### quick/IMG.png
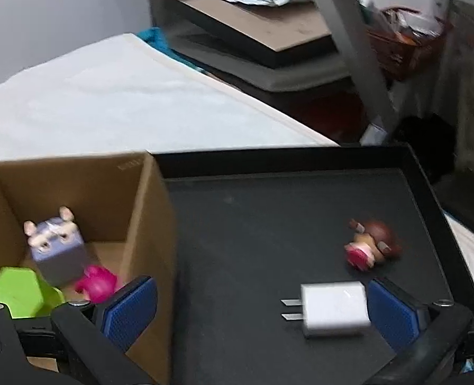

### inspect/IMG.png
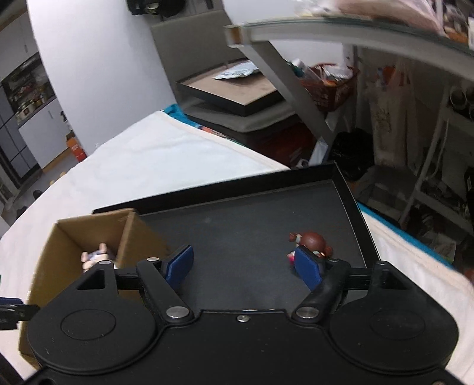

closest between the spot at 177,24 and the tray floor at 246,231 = The tray floor at 246,231.
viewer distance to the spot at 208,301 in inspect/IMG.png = 0.214 metres.
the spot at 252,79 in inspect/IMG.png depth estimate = 0.673 metres.
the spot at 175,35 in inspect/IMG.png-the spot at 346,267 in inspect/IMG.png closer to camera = The spot at 346,267 in inspect/IMG.png.
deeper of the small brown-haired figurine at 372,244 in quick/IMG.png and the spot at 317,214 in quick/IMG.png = The spot at 317,214 in quick/IMG.png.
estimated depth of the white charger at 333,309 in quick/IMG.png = 0.256 metres.
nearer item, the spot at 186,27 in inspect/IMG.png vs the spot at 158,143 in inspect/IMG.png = The spot at 158,143 in inspect/IMG.png.
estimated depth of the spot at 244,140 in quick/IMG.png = 0.436 metres.
